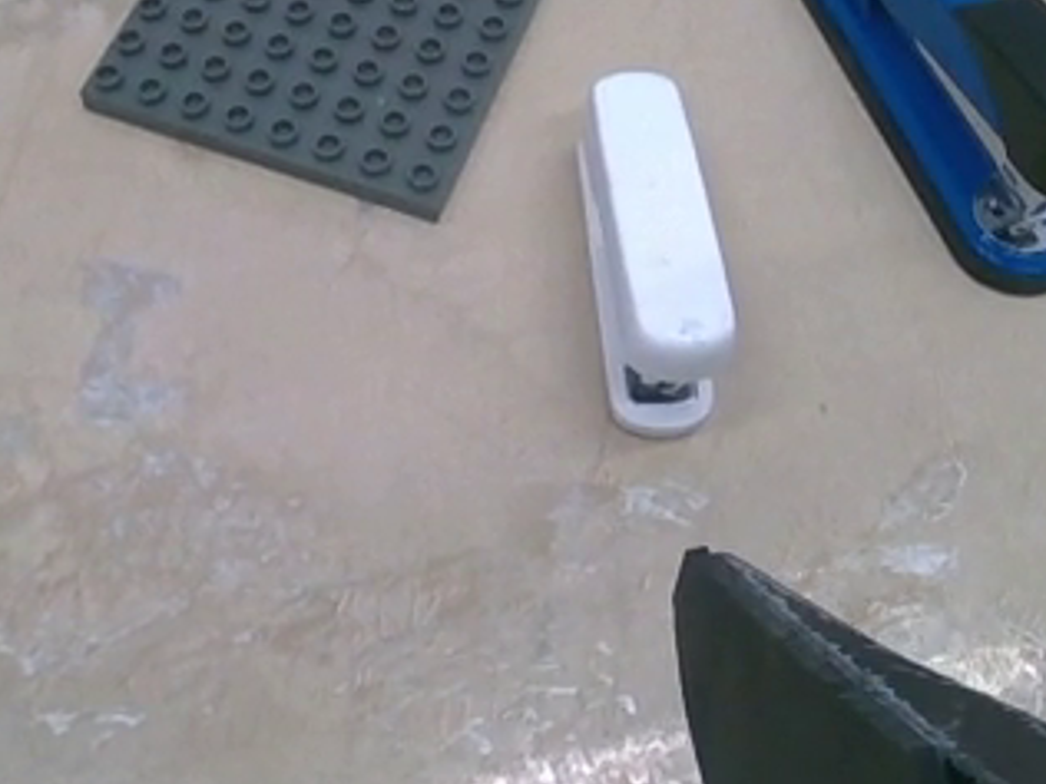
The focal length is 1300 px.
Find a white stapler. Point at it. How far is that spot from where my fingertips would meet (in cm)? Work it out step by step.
Where the fingertips would meet: at (297, 584), depth ≈ 14.8 cm
White stapler: at (666, 325), depth ≈ 33.2 cm
Ahead = object depth - fingertip depth = 33.2 - 14.8 = 18.4 cm
Right of the fingertips ≈ 8.5 cm
Down from the fingertips ≈ -3.6 cm
Total distance = √(ahead² + right² + down²) = √(18.4² + 8.5² + (-3.6)²) = 20.6 cm
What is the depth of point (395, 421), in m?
0.378
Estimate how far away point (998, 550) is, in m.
0.353
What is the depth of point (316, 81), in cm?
42.5
